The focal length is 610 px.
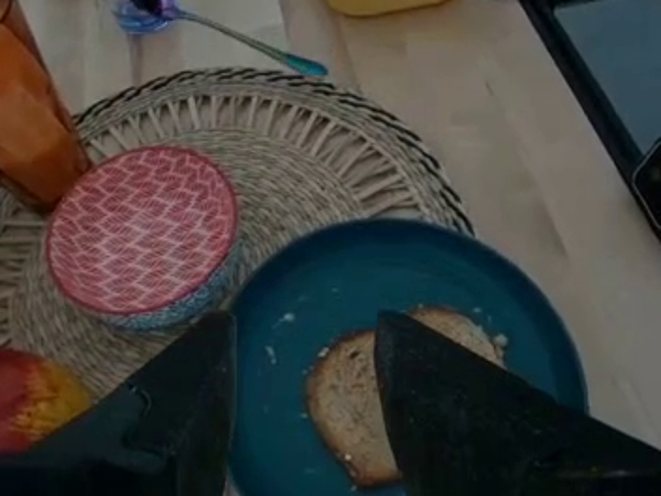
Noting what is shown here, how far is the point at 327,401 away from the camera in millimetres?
347

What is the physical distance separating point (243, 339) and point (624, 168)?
286mm

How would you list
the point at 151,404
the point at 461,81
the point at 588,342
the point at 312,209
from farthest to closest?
the point at 461,81, the point at 312,209, the point at 588,342, the point at 151,404

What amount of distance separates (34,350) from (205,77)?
25.7 cm

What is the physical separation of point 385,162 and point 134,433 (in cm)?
40.0

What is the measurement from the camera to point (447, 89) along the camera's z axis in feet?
1.607

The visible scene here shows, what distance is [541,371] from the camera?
13.75 inches

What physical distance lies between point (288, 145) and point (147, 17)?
0.677 ft

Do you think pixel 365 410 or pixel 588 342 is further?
pixel 588 342

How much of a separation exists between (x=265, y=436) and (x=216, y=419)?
0.272 metres

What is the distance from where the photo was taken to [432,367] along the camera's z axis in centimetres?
8.4

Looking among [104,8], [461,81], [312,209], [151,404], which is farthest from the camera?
[104,8]

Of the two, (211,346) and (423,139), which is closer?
(211,346)

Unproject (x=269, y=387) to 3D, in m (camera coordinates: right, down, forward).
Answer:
(-0.037, 0.082, 0.357)

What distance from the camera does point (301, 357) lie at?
366mm

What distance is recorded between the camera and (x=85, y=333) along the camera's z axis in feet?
1.274

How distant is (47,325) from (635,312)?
1.228ft

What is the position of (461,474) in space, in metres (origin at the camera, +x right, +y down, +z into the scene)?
(0.016, 0.027, 0.076)

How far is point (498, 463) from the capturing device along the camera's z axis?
67 mm

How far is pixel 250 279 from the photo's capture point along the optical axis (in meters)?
0.365

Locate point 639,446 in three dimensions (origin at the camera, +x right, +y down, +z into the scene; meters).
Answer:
(0.031, 0.020, 0.066)

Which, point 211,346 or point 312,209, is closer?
point 211,346

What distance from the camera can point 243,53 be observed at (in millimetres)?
525
